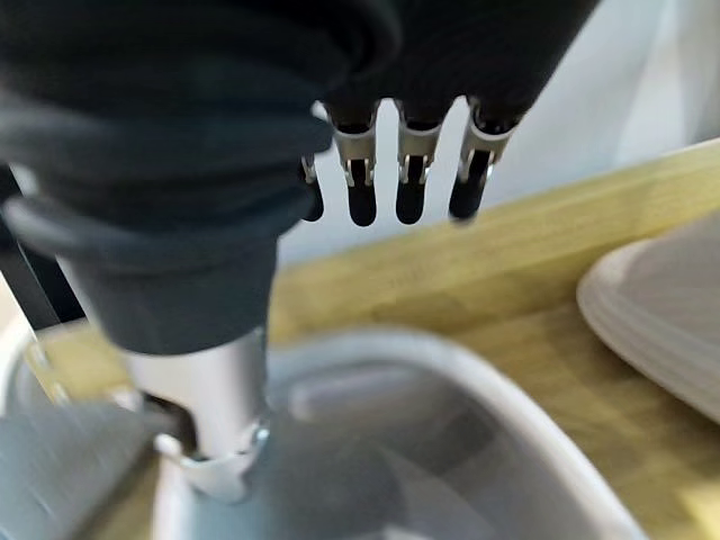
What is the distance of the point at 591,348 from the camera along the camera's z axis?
184 millimetres

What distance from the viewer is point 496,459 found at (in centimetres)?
12.2

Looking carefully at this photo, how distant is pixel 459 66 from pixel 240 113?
42 mm

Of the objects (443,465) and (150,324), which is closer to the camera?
(150,324)

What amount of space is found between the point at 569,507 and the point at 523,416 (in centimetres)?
2.7

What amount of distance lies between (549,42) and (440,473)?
5.55 inches

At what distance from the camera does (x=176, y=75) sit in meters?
0.04

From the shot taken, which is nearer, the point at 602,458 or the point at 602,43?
the point at 602,458

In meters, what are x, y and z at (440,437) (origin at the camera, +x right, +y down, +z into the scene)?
(0.038, 0.060, 0.140)

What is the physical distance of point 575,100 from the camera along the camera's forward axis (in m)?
0.20

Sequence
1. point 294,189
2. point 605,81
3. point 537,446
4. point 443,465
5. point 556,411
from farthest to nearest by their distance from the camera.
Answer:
point 605,81
point 556,411
point 443,465
point 537,446
point 294,189

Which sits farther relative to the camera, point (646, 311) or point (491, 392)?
point (646, 311)

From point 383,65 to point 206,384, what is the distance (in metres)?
0.08

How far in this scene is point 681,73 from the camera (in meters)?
0.20

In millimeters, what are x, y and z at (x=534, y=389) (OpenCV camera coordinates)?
(94, 51, 175)

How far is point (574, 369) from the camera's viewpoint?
6.98 inches

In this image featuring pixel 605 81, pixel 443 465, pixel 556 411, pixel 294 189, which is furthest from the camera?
pixel 605 81

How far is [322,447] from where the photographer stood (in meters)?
0.15

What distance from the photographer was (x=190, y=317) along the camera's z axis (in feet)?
0.23

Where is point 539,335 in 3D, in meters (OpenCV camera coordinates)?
(0.108, 0.027, 0.196)

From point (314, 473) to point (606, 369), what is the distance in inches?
5.85

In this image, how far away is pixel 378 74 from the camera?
6.4 cm
